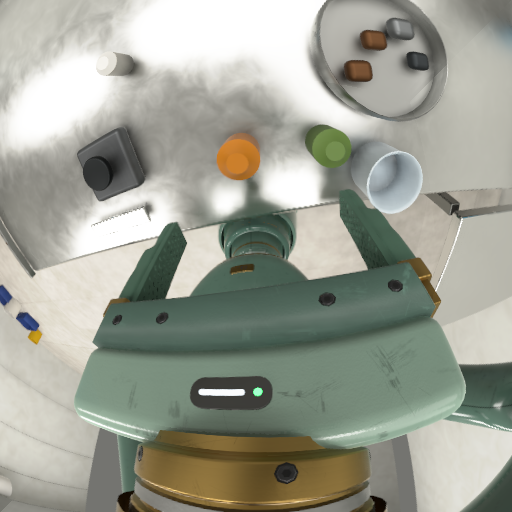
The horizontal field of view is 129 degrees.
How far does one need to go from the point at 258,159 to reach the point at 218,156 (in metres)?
0.061

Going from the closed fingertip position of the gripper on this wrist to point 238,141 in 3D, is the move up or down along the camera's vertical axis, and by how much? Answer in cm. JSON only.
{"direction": "up", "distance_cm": 14.4}

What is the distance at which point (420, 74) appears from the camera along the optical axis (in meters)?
0.251

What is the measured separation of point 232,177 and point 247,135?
0.274 feet

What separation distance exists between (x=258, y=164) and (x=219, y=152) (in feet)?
0.206

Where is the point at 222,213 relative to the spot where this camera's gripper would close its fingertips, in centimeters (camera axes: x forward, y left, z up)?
(31.7, 7.1, 6.3)

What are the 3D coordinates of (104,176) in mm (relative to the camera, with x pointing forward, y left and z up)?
(336, 278, 146)

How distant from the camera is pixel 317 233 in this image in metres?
1.500

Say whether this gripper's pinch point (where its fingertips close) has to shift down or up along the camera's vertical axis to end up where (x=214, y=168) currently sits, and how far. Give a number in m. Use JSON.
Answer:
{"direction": "up", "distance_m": 0.140}

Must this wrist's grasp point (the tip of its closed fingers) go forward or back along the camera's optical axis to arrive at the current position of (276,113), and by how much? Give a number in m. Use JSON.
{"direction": "forward", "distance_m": 0.188}

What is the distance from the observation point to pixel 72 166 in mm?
378

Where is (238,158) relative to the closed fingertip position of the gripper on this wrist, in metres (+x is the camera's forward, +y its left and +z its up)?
(0.158, 0.027, 0.115)

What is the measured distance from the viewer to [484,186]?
374 mm

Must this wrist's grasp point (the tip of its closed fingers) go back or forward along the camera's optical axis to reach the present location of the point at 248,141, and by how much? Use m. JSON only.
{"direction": "forward", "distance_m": 0.160}

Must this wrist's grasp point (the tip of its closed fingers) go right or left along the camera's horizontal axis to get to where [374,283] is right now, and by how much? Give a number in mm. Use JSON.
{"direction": "right", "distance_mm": 33}

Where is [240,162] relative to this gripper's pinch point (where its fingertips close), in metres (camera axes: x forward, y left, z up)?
(0.162, 0.024, 0.110)

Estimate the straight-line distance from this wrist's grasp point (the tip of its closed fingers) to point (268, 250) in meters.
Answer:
0.578

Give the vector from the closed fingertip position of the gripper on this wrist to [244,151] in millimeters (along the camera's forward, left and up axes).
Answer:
(157, 18, 126)

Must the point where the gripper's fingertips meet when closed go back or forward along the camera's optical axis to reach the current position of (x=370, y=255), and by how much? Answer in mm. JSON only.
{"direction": "back", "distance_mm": 53}

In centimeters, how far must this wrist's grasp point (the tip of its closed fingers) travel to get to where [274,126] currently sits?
28.7
